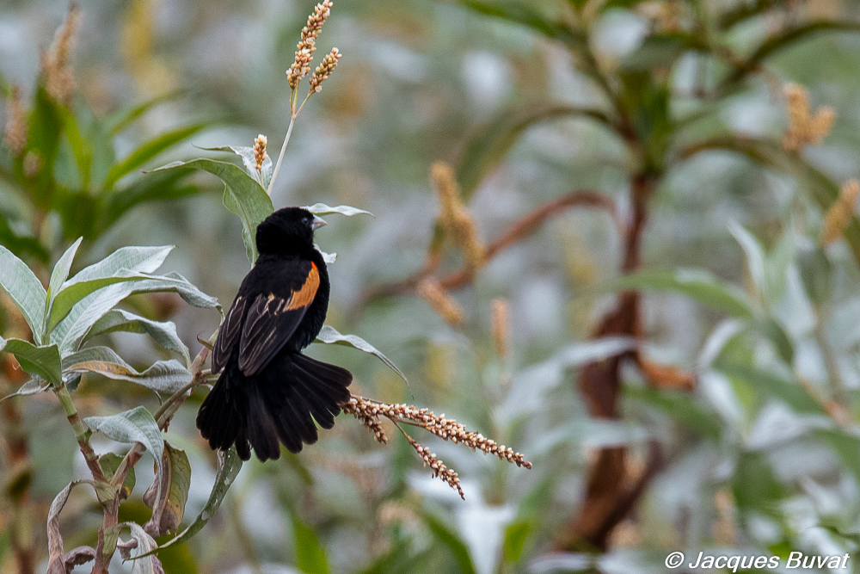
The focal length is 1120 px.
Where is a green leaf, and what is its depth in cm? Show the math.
Location: (114, 296)
Endpoints: (51, 334), (193, 286)
Apparent size = sqrt((193 - 51)^2 + (334 - 286)^2) = 150 px
Actual size ≈ 9.2 cm
Depth = focal length * actual size / apparent size = 1120 * 9.2 / 150 = 68.7 cm
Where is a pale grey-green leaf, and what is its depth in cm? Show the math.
Location: (123, 371)
Endpoints: (63, 359), (190, 381)
Apparent size = sqrt((190 - 63)^2 + (381 - 359)^2) = 129 px
Actual size ≈ 7.8 cm
Depth = focal length * actual size / apparent size = 1120 * 7.8 / 129 = 67.7 cm
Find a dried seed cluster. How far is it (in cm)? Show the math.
Location: (432, 426)
Endpoints: (340, 405), (530, 467)
Apparent size = sqrt((530 - 340)^2 + (467 - 405)^2) = 200 px
Actual size ≈ 11.2 cm
Depth = focal length * actual size / apparent size = 1120 * 11.2 / 200 = 62.7 cm
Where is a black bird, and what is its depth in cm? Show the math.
Location: (274, 348)
Endpoints: (257, 457), (297, 207)
Apparent size = sqrt((297 - 257)^2 + (457 - 207)^2) = 253 px
Actual size ≈ 15.0 cm
Depth = focal length * actual size / apparent size = 1120 * 15.0 / 253 = 66.4 cm
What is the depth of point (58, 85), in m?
1.028
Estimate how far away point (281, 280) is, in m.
0.691
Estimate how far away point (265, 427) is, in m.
0.645
